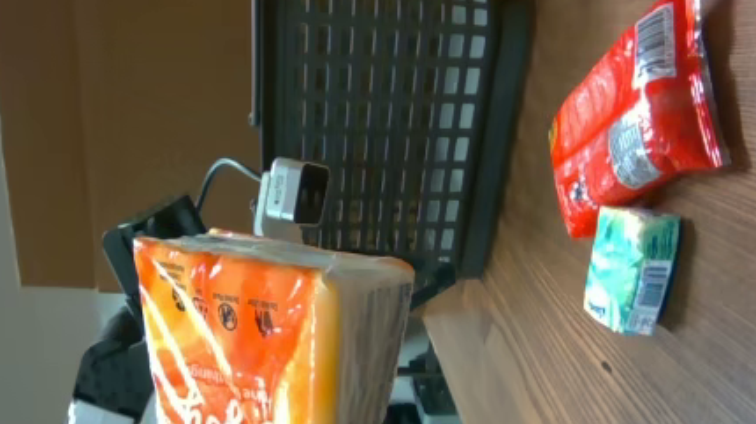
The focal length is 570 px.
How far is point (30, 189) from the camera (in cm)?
96.0
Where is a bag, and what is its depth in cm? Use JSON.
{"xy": [633, 134], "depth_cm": 32.5}
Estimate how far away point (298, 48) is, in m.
0.57
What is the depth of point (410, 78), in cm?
59.3
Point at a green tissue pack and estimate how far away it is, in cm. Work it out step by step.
Location: (637, 233)
Edge pixels: (619, 330), (642, 209)
Span in the image = sqrt((642 - 619)^2 + (330 - 209)^2) = 123 px
True span ≈ 7.3 cm
Depth = focal length * true span / span in the image = 570 * 7.3 / 123 = 33.8 cm
